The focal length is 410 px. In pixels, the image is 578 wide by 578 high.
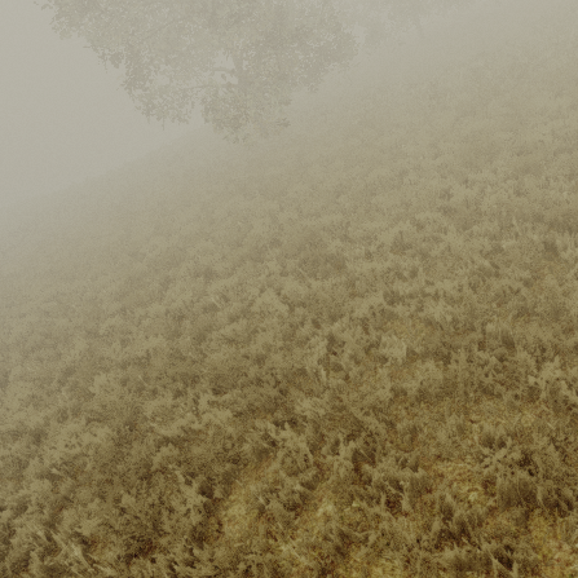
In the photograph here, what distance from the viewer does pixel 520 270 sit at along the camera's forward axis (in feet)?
19.6

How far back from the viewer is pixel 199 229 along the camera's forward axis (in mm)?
12789

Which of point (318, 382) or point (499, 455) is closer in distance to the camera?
point (499, 455)

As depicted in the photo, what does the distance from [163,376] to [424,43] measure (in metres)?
27.9

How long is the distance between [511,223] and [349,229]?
310cm

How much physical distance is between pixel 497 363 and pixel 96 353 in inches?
312

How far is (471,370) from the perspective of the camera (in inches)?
176

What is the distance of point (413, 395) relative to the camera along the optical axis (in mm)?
4914

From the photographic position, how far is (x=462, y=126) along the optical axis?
36.8 feet

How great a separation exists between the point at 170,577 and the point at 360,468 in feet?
7.21

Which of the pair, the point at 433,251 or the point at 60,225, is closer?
the point at 433,251

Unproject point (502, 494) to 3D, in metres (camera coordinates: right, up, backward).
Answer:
(1.91, -1.84, -3.76)

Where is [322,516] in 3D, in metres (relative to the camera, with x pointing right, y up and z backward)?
(0.35, -2.39, -4.46)

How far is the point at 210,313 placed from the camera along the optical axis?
8.26m

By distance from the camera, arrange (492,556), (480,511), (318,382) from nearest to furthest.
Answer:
1. (492,556)
2. (480,511)
3. (318,382)

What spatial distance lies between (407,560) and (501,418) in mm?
1769

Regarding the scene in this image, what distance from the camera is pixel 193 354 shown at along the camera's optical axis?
7.69m

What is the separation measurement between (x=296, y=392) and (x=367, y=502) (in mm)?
1471

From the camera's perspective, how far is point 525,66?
12.7 metres

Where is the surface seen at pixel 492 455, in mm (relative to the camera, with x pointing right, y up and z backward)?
(1862, -1523, -3838)

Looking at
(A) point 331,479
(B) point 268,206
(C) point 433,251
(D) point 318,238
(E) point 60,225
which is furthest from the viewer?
(E) point 60,225

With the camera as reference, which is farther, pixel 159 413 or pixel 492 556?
pixel 159 413

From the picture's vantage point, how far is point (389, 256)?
751 cm
